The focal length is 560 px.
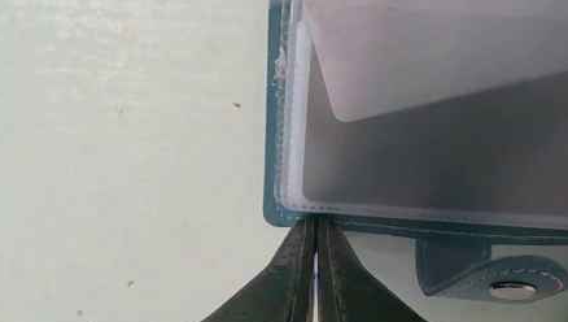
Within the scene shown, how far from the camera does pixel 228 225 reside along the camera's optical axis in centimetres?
15.3

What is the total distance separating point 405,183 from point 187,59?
5.8 centimetres

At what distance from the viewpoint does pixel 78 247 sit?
15.9cm

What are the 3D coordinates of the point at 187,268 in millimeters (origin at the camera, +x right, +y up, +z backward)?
(-27, -31, -161)

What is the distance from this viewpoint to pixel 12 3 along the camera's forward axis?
0.410 feet

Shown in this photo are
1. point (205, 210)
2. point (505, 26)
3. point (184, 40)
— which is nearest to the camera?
point (505, 26)

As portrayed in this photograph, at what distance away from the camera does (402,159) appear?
0.128 metres

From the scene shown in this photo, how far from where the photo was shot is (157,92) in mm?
134

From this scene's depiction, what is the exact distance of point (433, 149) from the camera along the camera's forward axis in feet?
0.411

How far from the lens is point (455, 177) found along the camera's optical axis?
0.129 m

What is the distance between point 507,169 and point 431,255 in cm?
3.0

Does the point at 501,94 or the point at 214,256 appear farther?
the point at 214,256

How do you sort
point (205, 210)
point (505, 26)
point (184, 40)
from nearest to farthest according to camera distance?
point (505, 26) → point (184, 40) → point (205, 210)

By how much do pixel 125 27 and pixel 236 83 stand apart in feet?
0.090

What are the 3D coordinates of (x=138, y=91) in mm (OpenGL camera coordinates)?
(-34, 16, -134)

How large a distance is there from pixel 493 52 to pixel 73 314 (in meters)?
0.141

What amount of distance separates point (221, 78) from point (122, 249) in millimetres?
60

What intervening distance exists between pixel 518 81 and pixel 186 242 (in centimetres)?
9.5

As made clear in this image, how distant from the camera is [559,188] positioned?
128 mm

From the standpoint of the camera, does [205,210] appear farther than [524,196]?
Yes

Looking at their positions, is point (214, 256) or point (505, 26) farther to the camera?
point (214, 256)

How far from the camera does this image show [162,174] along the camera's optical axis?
0.478ft

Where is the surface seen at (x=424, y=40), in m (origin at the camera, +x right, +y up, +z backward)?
(0.028, 0.024, -0.110)
